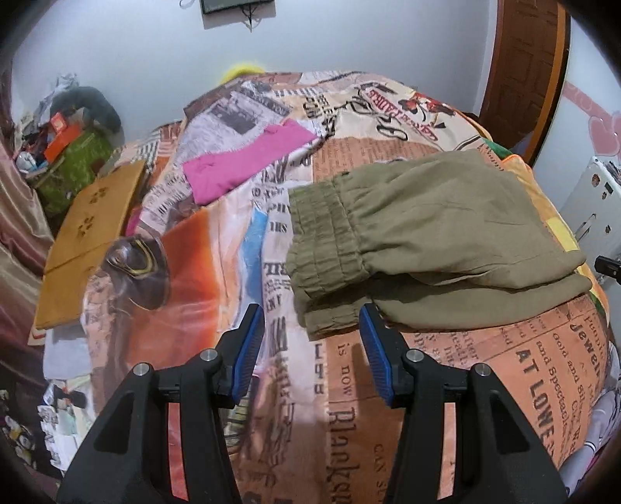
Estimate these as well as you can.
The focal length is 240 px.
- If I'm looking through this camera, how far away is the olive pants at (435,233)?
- approximately 15.9 cm
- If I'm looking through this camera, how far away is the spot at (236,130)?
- approximately 52.9 cm
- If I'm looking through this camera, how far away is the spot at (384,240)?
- approximately 16.4 cm
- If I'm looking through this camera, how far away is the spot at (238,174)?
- approximately 37.9 cm
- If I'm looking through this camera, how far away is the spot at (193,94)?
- approximately 110.2 cm
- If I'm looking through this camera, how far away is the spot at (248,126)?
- approximately 54.0 cm
